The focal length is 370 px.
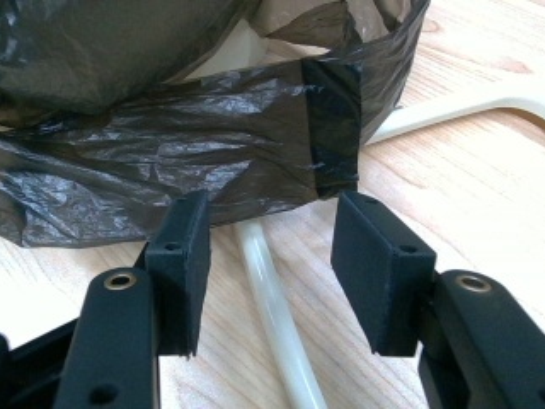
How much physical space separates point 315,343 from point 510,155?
124mm

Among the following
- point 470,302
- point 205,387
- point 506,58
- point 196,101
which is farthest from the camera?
point 506,58

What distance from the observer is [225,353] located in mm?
137

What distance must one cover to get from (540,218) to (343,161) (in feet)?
0.371

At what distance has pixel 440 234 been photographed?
0.161 m

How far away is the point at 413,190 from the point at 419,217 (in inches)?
0.52

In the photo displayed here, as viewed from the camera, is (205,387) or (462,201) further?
(462,201)

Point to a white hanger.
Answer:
[276,314]

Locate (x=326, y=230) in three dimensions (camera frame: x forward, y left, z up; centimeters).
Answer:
(16.0, -2.2, -1.1)

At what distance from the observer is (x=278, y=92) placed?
0.300 feet

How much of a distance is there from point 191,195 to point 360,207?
0.042 m

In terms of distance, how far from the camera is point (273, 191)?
11.0cm

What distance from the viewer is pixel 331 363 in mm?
137

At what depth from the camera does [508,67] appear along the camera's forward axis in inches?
8.04

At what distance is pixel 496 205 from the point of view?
0.168 m

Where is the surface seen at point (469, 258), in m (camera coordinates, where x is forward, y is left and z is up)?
(0.157, -0.079, -0.022)

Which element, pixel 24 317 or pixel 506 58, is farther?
pixel 506 58

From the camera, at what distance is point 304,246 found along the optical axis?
157 millimetres
